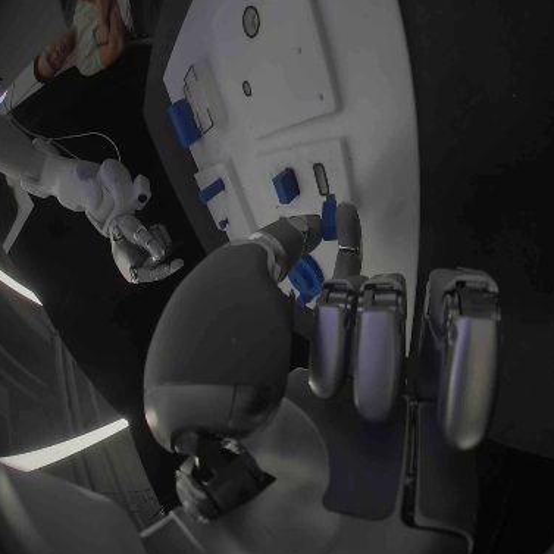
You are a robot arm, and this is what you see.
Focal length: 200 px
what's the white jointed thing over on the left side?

a robot arm with a hand

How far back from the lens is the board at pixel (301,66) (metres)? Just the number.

0.104

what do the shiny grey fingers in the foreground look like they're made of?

metal, by the look of it

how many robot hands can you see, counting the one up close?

two

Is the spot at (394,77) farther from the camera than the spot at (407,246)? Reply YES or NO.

NO.

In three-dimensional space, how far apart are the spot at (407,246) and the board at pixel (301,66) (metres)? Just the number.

0.132

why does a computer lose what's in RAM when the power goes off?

RAM is volatile, so it needs constant power to hold its data.

